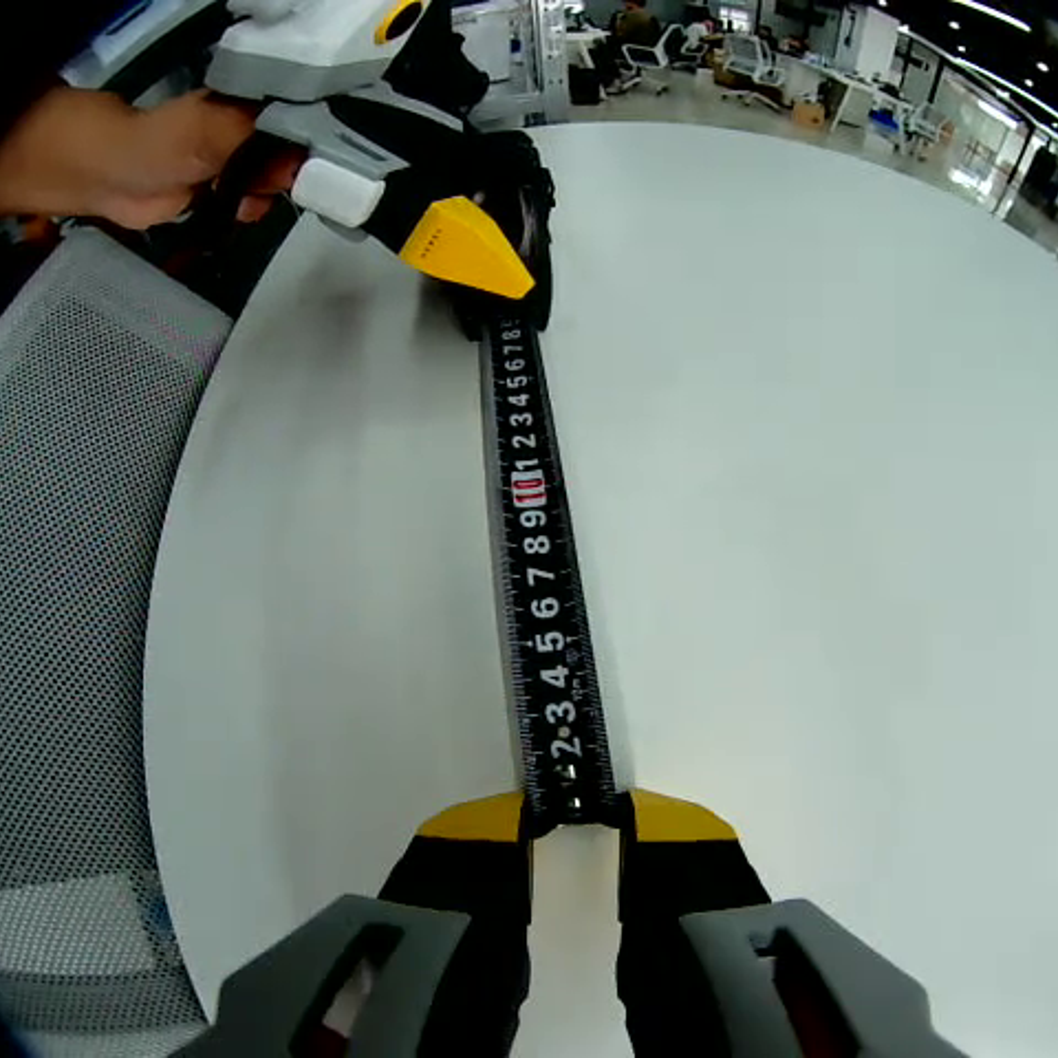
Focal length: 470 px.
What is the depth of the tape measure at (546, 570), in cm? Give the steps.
True size: about 2.2 cm
Edge pixels: (498, 578), (576, 566)
Size in pixels = sqrt((576 - 498)^2 + (578 - 566)^2) = 79 px
Depth = focal length * true size / size in pixels = 470 * 2.2 / 79 = 13.1 cm
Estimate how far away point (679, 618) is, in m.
0.145
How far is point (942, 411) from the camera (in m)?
0.172
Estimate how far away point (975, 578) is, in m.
0.144
